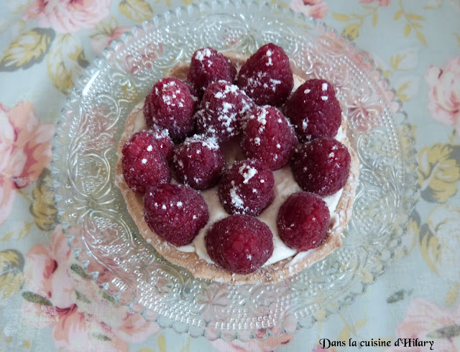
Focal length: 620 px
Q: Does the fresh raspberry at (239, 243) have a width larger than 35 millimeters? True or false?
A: false
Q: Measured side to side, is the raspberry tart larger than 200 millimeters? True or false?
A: false
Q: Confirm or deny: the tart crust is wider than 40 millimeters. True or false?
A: true
